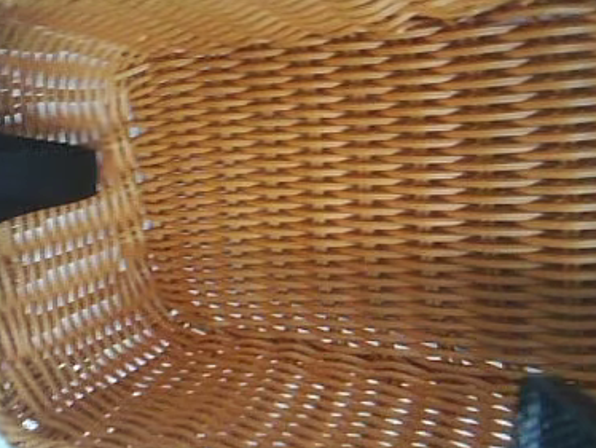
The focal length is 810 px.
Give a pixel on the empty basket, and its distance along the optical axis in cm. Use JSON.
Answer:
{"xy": [381, 216], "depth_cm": 29.7}

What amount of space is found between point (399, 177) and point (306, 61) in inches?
2.29

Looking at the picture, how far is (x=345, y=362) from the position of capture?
0.32 m

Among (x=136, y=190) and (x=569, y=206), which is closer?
(x=569, y=206)

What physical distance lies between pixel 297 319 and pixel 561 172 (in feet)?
0.40

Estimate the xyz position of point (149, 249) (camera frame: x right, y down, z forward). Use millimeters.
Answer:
(-69, 12, 374)

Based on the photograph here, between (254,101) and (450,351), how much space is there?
0.12m

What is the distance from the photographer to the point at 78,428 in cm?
31.7

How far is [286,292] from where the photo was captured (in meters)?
0.33

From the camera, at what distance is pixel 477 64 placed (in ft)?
0.87

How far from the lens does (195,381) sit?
1.095 feet

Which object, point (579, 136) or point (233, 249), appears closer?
point (579, 136)

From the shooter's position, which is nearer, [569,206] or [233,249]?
[569,206]

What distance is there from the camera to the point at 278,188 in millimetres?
324

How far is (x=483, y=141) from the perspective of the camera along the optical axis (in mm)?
270

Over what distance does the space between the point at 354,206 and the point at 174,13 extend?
0.314 feet

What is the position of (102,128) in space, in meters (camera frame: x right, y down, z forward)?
(-0.086, -0.042, 0.355)

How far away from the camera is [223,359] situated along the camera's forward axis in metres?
0.34
